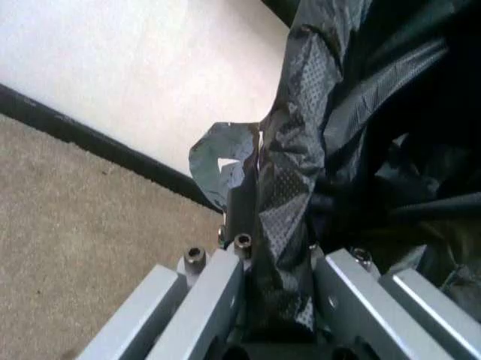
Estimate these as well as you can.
Q1. How far into the scene is pixel 206,311, counting from the camera in mm?
A1. Approx. 66 mm.

Q2. In this picture, how far from the camera is pixel 78,130 in mm?
A2. Approx. 510 mm.

Q3. From pixel 211,26, how far is pixel 73,269 in mm?
A3. Approx. 403 mm.

Q4. Report the depth value at pixel 196,75. Measure in mm.
A4. Approx. 461 mm.

Q5. If I drew a straight line from pixel 78,130 to pixel 16,182, how long would it be in mm?
A5. Approx. 127 mm.

Q6. What depth does the camera see pixel 73,269 at in mm?
A6. Approx. 430 mm.

Q7. Which one is more distant from the lens: pixel 211,26 or pixel 243,84?
A7. Pixel 243,84.

Q8. Length of the straight line joining pixel 243,84 and pixel 206,311 in mm?
A8. Approx. 443 mm.

